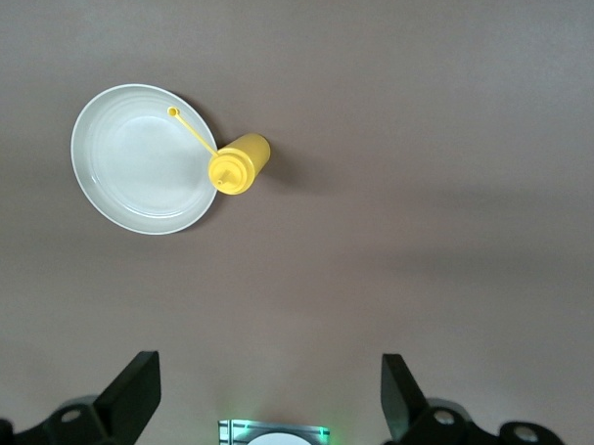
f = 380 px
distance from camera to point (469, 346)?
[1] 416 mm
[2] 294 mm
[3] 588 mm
[3]

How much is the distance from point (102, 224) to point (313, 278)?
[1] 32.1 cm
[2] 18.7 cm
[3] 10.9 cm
[1]

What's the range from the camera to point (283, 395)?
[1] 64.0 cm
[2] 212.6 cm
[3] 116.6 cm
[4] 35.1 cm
[1]

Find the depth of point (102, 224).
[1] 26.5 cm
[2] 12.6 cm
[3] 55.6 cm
[3]

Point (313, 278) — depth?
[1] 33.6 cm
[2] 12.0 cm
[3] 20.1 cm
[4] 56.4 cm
[4]

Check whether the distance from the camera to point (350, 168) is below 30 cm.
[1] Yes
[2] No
[2]

